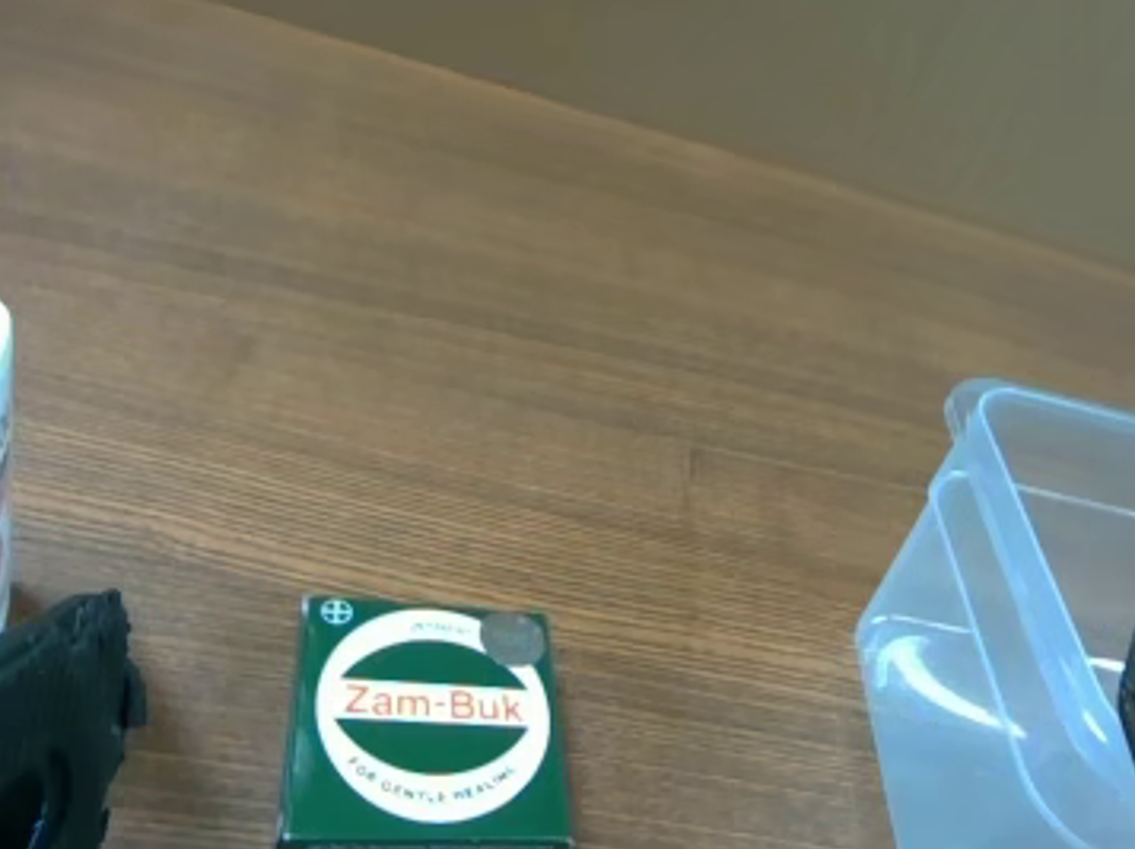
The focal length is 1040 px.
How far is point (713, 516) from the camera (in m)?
0.36
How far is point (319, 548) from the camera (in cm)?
30.2
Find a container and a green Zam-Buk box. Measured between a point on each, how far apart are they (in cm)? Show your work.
Container: at (1101, 507), depth ≈ 31.8 cm
Green Zam-Buk box: at (424, 736), depth ≈ 23.6 cm
Gap across the image ≈ 19.6 cm
Depth gap = 31.8 − 23.6 = 8.2 cm
Total distance = √(gap across the image² + depth gap²) = √(19.6² + 8.2²) = 21.2 cm
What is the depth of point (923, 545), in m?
0.30
